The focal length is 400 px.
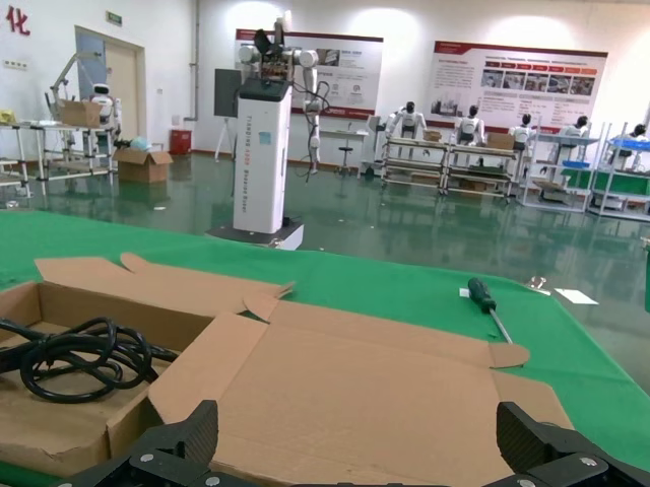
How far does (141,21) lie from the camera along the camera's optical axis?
5765mm

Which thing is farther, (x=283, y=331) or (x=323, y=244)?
(x=323, y=244)

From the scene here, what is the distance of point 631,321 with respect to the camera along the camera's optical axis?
2565 mm

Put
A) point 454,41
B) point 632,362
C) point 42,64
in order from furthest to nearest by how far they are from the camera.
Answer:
1. point 454,41
2. point 42,64
3. point 632,362

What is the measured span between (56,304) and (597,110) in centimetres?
712.0

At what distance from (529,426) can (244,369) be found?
291mm

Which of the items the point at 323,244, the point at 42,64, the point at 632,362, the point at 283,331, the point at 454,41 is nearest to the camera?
the point at 283,331

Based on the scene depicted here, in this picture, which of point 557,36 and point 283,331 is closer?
point 283,331

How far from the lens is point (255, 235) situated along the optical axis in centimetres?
254.0

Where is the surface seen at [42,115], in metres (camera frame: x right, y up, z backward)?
(-3.482, 1.600, -4.803)

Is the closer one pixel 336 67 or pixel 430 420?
pixel 430 420

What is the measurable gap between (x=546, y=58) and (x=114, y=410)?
22.863 ft

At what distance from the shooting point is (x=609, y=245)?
165.52 inches

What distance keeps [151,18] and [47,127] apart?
9.486 feet

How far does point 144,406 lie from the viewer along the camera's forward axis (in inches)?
11.93

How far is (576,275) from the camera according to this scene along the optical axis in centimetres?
324.5

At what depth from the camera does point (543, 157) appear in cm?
574.1

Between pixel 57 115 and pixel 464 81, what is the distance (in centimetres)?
554.7

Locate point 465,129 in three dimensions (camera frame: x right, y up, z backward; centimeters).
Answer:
(196.6, 165.8, -563.0)

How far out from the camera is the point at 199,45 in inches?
258.00

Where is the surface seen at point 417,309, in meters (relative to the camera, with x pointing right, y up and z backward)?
(0.143, -0.101, -0.626)

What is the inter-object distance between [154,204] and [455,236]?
10.160ft

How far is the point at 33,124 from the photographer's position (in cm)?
394.4
